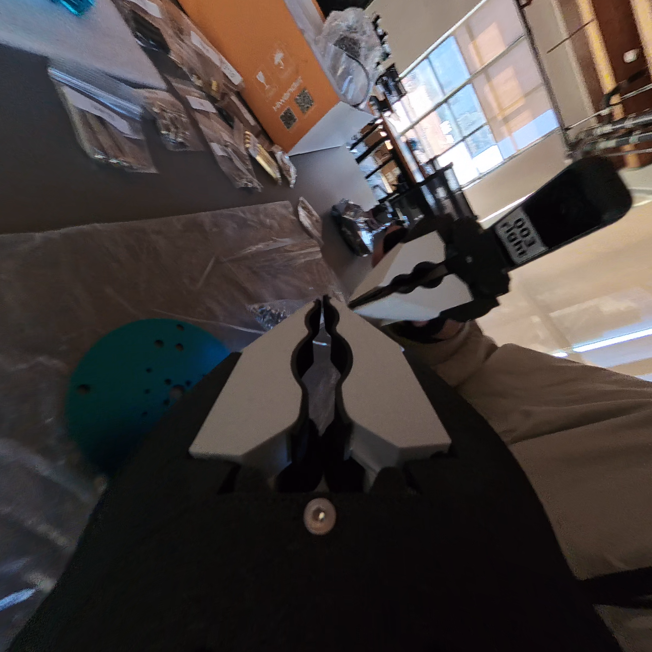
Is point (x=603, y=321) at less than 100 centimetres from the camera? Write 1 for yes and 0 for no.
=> 0
